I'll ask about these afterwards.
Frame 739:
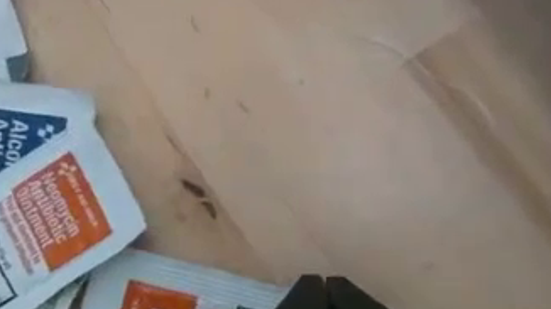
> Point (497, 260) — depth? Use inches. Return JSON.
{"result_in": 4.0}
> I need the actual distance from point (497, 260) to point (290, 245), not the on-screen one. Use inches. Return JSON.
{"result_in": 1.5}
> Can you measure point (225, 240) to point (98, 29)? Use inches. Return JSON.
{"result_in": 2.1}
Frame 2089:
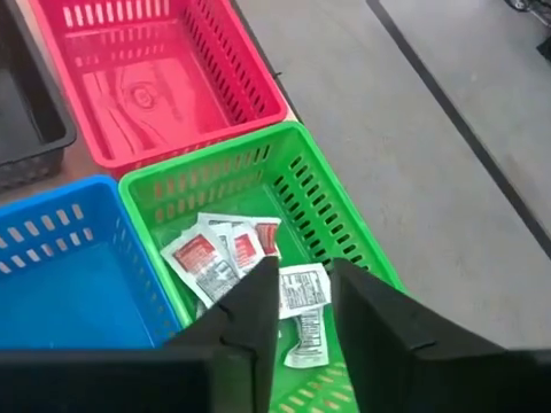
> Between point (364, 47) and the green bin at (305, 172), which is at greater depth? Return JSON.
{"result": "point (364, 47)"}
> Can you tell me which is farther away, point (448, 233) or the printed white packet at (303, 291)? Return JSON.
{"result": "point (448, 233)"}
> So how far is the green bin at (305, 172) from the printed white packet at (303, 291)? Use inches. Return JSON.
{"result_in": 2.9}
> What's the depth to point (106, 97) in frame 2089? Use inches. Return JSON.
{"result_in": 10.1}
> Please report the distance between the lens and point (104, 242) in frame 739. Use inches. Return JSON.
{"result_in": 4.1}
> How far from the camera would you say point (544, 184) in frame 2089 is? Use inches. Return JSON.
{"result_in": 65.0}
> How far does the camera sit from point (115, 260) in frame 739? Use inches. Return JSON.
{"result_in": 4.2}
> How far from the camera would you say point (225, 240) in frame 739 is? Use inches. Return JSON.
{"result_in": 4.2}
